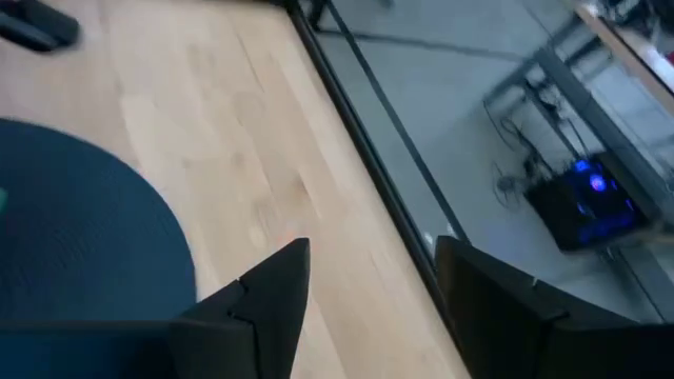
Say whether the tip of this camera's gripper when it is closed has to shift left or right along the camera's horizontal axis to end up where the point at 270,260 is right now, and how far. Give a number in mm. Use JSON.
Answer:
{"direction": "left", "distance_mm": 27}

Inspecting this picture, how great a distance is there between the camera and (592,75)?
2.64 metres

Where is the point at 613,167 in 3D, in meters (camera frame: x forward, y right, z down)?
(1.922, 1.575, -0.136)

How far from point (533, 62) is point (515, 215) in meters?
1.19

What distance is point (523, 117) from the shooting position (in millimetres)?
2819

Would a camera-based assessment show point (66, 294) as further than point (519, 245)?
No

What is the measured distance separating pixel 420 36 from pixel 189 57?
2772mm

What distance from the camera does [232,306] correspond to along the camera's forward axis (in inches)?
2.41

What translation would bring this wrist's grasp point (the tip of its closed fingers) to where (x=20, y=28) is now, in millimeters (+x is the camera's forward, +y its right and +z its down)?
(119, -226, -129)

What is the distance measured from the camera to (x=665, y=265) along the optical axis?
251.3cm

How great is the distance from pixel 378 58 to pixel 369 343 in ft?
7.58

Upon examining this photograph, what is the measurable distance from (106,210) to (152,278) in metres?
0.08

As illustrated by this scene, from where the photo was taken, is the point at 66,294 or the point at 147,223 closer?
the point at 66,294

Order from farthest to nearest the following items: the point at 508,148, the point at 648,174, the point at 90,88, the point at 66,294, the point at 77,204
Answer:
the point at 508,148 > the point at 648,174 > the point at 90,88 > the point at 77,204 > the point at 66,294

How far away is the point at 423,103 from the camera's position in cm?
235.5

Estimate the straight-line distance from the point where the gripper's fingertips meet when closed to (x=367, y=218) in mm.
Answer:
367

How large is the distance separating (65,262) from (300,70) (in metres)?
0.42

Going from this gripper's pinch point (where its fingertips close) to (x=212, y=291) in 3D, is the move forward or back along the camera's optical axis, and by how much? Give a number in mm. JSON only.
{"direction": "forward", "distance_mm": 234}

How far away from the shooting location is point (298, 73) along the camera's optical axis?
0.56 m

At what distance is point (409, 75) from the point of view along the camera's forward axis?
8.058ft

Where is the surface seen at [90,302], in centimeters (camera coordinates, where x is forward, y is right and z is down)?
(29.3, -21.7, 9.7)

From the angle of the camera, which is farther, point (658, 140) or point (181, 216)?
point (658, 140)

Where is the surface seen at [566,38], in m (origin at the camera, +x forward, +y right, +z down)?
(2.531, 1.717, -1.157)

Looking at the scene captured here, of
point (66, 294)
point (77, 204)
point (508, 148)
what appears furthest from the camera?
point (508, 148)

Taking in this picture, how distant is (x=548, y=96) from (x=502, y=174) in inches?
29.76

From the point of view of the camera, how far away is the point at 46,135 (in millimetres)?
343

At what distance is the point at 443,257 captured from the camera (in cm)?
9.8
